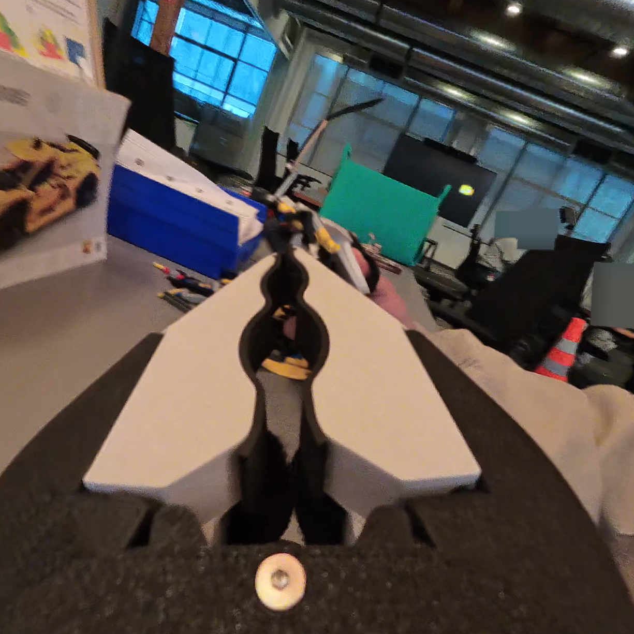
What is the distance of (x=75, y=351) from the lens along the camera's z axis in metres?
0.327

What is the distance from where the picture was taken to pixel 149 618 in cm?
4.8

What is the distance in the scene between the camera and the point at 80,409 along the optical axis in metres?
0.075

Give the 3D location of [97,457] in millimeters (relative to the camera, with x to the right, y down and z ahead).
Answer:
(-36, 23, 67)

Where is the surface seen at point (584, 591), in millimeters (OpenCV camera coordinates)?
(33, 34, 57)

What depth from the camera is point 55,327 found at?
343mm

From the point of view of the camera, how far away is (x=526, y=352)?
368.3 cm

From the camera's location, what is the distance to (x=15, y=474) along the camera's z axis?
0.210ft

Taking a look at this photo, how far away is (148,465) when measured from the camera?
0.067 m

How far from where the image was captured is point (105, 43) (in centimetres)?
115.6

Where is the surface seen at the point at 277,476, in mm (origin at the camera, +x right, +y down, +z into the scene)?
(-30, 110, 296)

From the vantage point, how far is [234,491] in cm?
7.2
